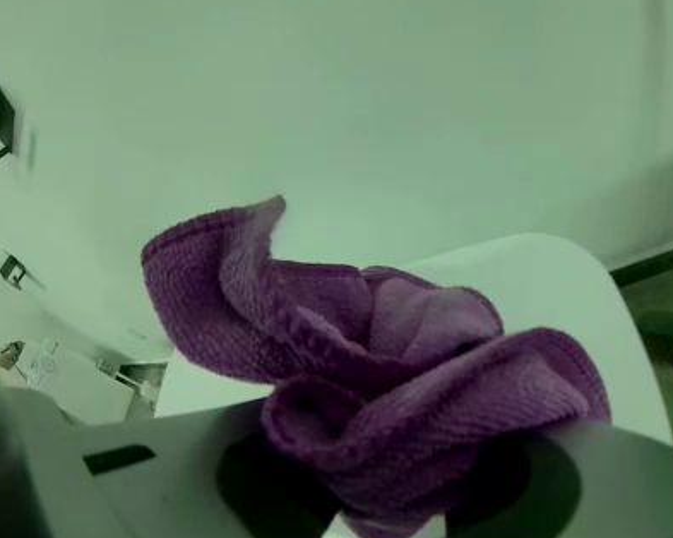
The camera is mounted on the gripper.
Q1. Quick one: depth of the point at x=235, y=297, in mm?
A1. The camera is 73 millimeters from the point at x=235, y=297.

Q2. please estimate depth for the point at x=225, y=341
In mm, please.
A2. Depth: 75 millimeters.

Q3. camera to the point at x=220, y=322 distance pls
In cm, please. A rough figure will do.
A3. Its depth is about 8 centimeters.

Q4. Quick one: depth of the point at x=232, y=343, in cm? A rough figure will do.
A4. Maybe 7 centimeters.

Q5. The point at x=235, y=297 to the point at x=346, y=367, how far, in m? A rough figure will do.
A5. Looks like 0.04 meters.

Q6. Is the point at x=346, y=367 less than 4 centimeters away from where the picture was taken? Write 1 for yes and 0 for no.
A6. 0

